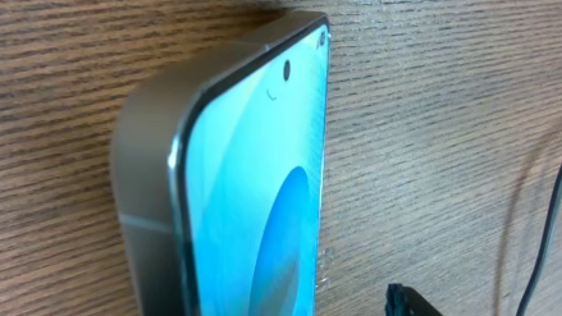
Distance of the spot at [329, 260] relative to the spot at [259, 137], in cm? approx. 8.8 centimeters
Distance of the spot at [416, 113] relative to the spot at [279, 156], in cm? approx. 7.2 centimeters
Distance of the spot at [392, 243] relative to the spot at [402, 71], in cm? approx. 6.7 centimeters
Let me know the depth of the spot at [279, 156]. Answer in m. approx. 0.075 meters
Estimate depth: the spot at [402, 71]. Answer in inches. approx. 4.7 inches
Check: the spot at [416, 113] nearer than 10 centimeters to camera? no
